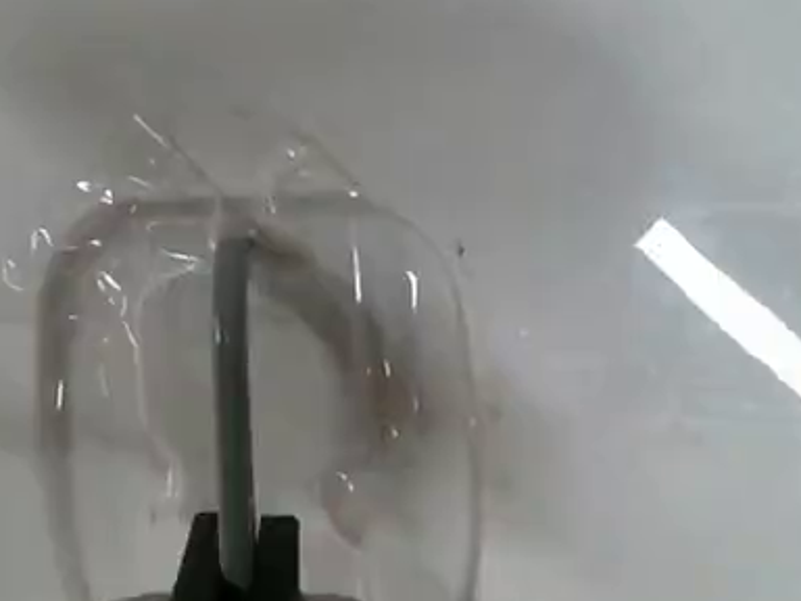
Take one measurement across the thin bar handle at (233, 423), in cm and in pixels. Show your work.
True size ≈ 7.1 cm
Endpoints: (233, 585), (235, 232)
Size in the image = √((235 - 233)² + (585 - 232)²) = 353 px
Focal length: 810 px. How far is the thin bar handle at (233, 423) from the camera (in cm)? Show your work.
Distance = focal length · true size / size in the image = 810 · 7.1 / 353 = 16.3 cm
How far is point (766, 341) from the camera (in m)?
0.16
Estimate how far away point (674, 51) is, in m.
0.15
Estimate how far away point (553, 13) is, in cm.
15.6
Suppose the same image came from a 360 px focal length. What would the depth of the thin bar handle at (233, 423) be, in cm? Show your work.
Distance = focal length · true size / size in the image = 360 · 7.1 / 353 = 7.2 cm
